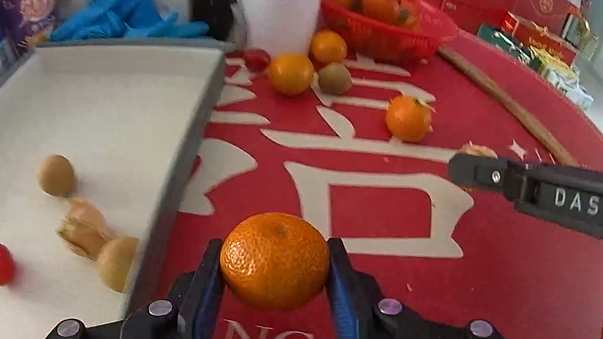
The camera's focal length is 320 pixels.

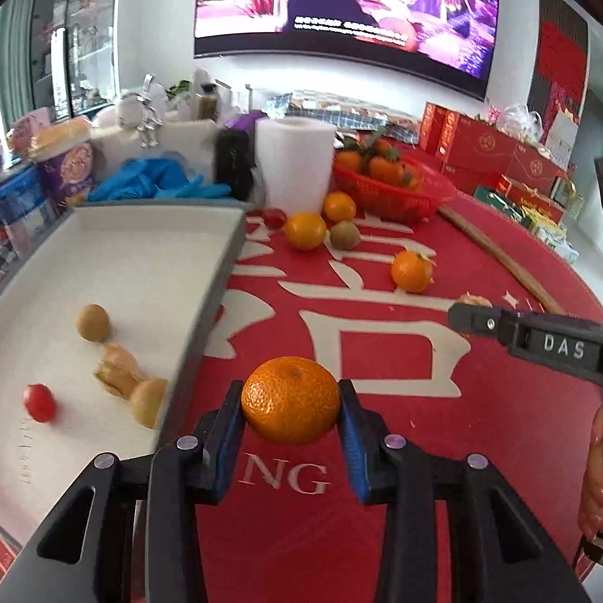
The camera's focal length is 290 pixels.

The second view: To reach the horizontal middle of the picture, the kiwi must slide right.
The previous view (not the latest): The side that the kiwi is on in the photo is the left.
